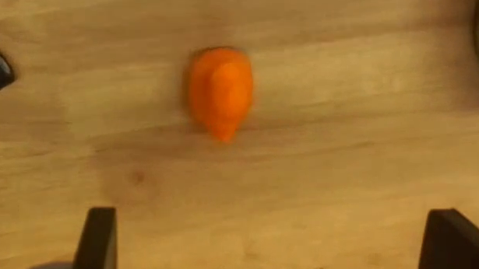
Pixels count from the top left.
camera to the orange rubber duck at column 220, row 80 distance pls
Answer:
300 mm
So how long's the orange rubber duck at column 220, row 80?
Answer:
51 mm
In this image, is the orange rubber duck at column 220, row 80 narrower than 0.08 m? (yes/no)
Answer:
yes
